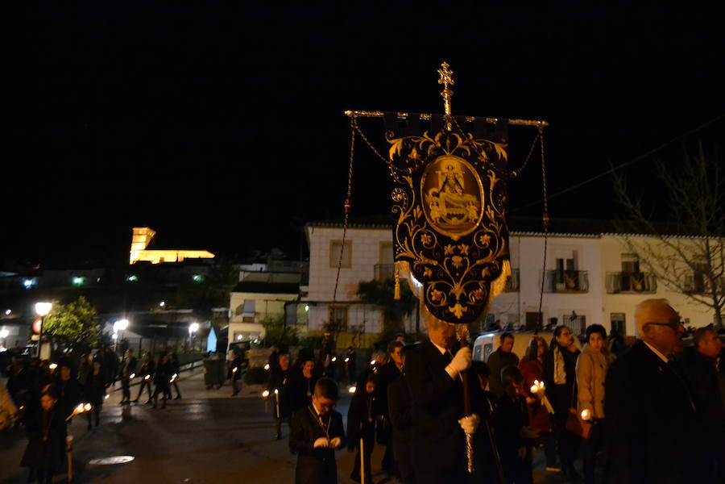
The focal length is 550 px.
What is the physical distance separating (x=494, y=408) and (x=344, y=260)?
83.6 ft

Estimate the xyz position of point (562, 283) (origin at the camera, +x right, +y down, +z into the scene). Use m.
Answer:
(10.94, 2.27, 30.28)

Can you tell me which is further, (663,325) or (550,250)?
(550,250)

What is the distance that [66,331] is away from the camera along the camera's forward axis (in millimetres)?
31531

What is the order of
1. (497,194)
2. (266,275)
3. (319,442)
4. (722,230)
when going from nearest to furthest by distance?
(319,442)
(497,194)
(722,230)
(266,275)

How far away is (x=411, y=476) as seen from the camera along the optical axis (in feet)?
17.1

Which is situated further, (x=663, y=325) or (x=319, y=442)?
(x=319, y=442)

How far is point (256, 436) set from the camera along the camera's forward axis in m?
12.0

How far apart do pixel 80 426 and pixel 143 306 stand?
4064 centimetres

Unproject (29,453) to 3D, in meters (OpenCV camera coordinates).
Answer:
(-4.82, 3.06, 8.02)

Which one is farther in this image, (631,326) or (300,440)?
(631,326)

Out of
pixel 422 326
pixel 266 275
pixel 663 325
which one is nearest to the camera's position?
pixel 663 325

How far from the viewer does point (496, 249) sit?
5.99 metres

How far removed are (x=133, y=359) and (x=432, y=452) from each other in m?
18.0

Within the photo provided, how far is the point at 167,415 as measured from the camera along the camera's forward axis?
614 inches

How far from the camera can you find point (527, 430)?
223 inches

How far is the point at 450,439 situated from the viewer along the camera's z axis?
3.76m

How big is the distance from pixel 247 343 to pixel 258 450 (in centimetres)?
2117

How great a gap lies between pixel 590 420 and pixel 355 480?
347cm

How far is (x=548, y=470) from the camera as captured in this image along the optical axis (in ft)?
26.4

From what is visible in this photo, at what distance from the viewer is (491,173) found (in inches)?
248

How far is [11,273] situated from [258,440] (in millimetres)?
61870

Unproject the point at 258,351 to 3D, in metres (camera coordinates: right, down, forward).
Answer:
(-4.54, 4.79, 24.31)
